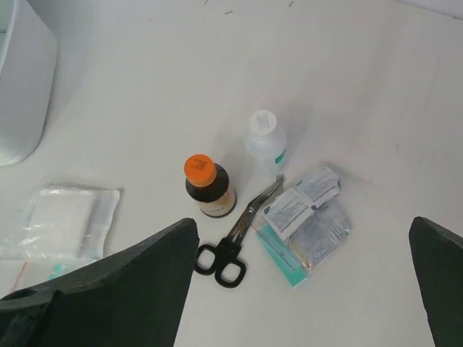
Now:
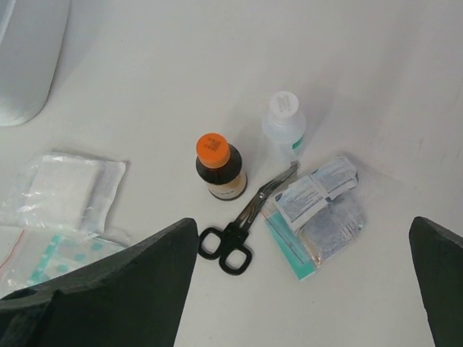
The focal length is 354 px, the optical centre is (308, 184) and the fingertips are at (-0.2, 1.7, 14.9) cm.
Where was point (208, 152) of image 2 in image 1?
[195, 172]
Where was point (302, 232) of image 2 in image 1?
[292, 241]
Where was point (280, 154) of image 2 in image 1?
[265, 169]
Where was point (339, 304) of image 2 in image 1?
[333, 306]
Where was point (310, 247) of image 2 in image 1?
[300, 254]
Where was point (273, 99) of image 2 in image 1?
[252, 118]
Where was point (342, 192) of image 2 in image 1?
[326, 200]
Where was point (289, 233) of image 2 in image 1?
[280, 243]
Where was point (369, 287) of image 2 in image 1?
[360, 288]
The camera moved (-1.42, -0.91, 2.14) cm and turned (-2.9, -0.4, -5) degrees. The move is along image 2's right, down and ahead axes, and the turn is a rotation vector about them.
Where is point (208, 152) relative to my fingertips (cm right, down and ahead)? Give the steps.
Match in image 1: (195, 172)
Lens distortion: small
Without the rotation = (195, 172) rotated by (2.9, 0.4, 5) degrees = (200, 144)
Shift in x = 200 − 208 = -8 px, too small to triangulate
Depth ≈ 31.0 cm
Right of the camera = (x − centre x) × depth ÷ focal length = (208 − 308) × 31.0 ÷ 354 = -8.8 cm
Down from the camera = (y − centre y) × depth ÷ focal length = (152 − 184) × 31.0 ÷ 354 = -2.8 cm
Offset = (right, down, depth) − fingertips = (-8.8, -2.8, 31.0) − (-0.2, 1.7, 14.9) = (-8.6, -4.5, 16.1) cm
If I closed now, would that point be between the fingertips? no
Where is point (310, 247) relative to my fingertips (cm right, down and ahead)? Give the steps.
Match in image 1: (300, 254)
Lens distortion: small
Without the rotation = (300, 254) rotated by (2.9, 0.4, 5) degrees = (297, 235)
Shift in x = 297 − 310 = -13 px
Pixels from centre = 297 − 308 = -11 px
Depth = (focal length × move right − pixels from centre × move ahead) ÷ shift = (354 × (-1.42) − (-11) × 2.14) ÷ (-13) = (-502.68 − (-23.54)) ÷ (-13) = -479.14 ÷ (-13) = 36.9 cm
Right of the camera = (x − centre x) × depth ÷ focal length = (310 − 308) × 36.9 ÷ 354 = 0.2 cm
Down from the camera = (y − centre y) × depth ÷ focal length = (247 − 184) × 36.9 ÷ 354 = 6.6 cm
Offset = (right, down, depth) − fingertips = (0.2, 6.6, 36.9) − (-0.2, 1.7, 14.9) = (0.4, 4.9, 22.0) cm
If I closed now, would that point be between the fingertips? no
